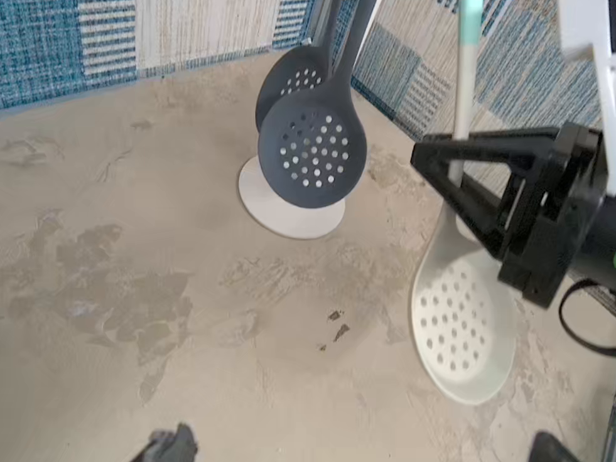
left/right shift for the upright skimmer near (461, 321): Right by 2.8 in
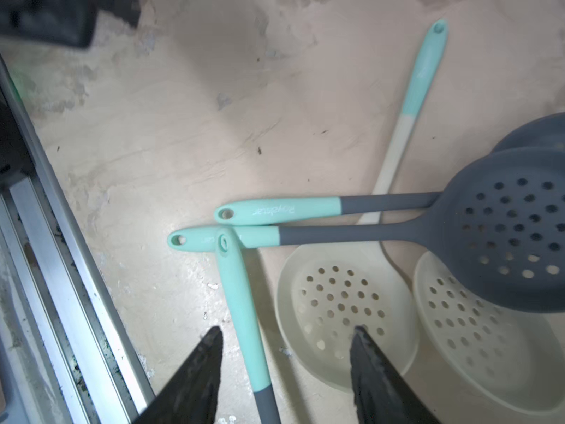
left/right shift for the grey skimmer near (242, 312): Left by 1.4 in
